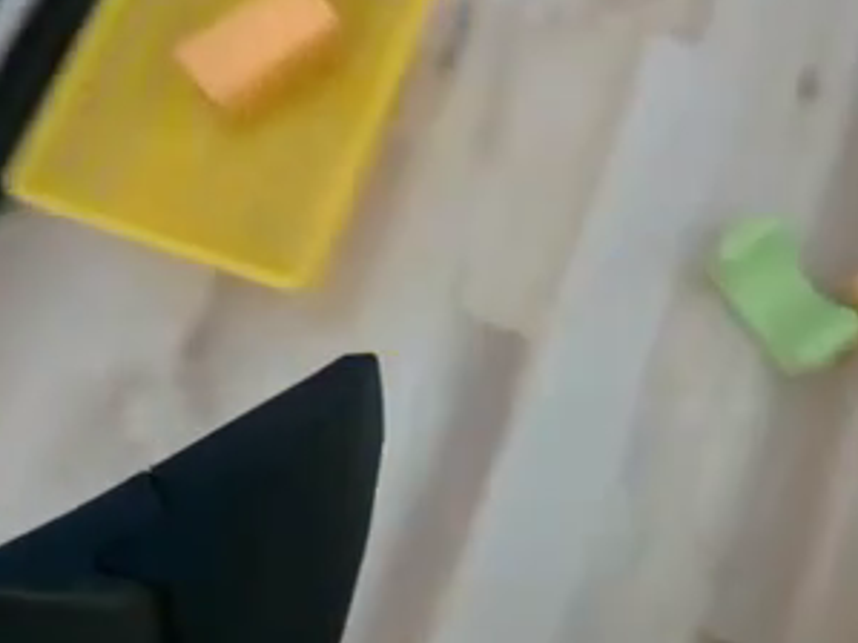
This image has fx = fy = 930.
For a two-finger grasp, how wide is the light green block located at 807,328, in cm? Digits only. 3.2
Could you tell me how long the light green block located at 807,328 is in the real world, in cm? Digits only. 6.4
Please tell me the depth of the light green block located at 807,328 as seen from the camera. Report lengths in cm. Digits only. 36.3
